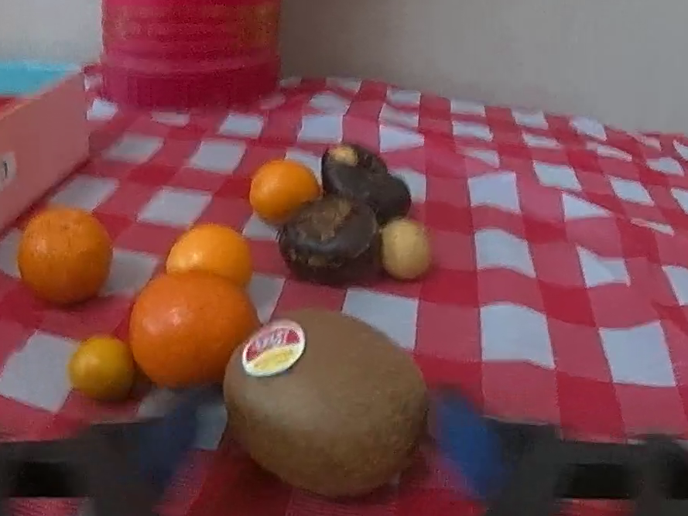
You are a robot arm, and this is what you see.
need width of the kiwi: Approximately 2.0 inches
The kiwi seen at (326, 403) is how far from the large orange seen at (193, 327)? Approximately 2.0 inches
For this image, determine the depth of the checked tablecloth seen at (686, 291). Approximately 9.8 inches
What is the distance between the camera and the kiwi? Approximately 5.2 inches
